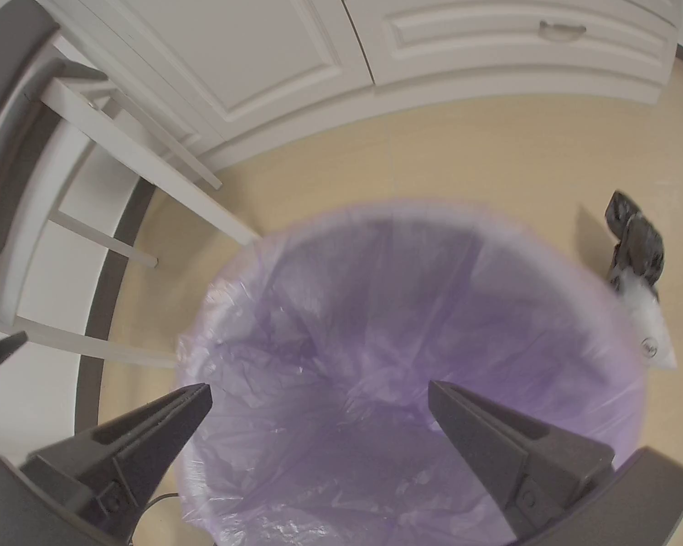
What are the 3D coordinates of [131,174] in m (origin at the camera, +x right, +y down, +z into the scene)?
(-0.881, -0.420, 0.721)

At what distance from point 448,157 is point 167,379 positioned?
766mm

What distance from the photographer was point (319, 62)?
362 mm

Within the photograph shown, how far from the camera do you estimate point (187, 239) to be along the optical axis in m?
0.588

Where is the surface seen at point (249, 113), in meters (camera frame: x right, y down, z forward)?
(-0.209, -0.376, 0.462)

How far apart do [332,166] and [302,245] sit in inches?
16.04

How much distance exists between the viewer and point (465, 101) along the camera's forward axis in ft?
1.382

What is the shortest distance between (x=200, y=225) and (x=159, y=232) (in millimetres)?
255

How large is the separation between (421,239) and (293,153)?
53.5 centimetres

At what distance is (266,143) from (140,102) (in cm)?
35.2

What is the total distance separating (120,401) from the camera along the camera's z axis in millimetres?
480

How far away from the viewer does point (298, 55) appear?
0.344 meters

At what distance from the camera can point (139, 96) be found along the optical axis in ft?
1.157

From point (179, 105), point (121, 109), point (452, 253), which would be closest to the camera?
point (452, 253)

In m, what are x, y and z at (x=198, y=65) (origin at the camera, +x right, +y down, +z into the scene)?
(-0.282, -0.428, 0.329)

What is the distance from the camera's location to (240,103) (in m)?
0.436

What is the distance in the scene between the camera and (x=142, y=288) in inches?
23.80

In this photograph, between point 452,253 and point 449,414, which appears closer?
point 449,414

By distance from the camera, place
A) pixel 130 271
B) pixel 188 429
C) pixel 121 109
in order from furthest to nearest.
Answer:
pixel 130 271 → pixel 121 109 → pixel 188 429

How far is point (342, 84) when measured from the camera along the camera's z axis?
1.339ft

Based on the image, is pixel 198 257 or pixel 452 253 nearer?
pixel 452 253

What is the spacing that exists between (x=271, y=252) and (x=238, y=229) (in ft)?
0.781

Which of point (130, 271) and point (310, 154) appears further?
point (130, 271)
